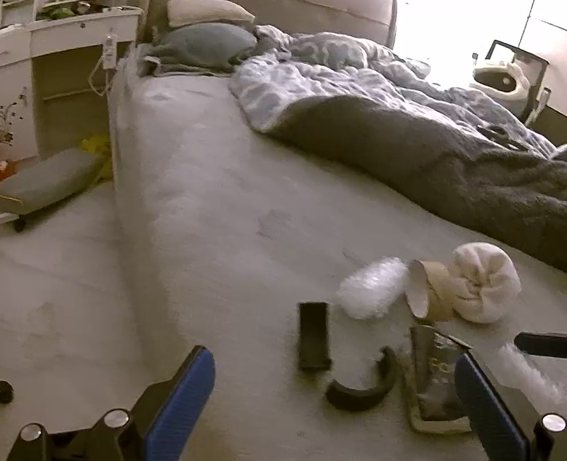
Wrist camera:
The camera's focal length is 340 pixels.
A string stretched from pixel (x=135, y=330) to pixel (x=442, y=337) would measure 0.679 m.
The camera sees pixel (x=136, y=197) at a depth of 0.469 m.
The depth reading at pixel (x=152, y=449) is 0.064 m.
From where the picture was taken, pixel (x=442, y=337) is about 0.201 m away.
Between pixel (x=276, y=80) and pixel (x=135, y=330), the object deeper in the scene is pixel (x=276, y=80).
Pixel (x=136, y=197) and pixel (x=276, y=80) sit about 0.516 m from each other.
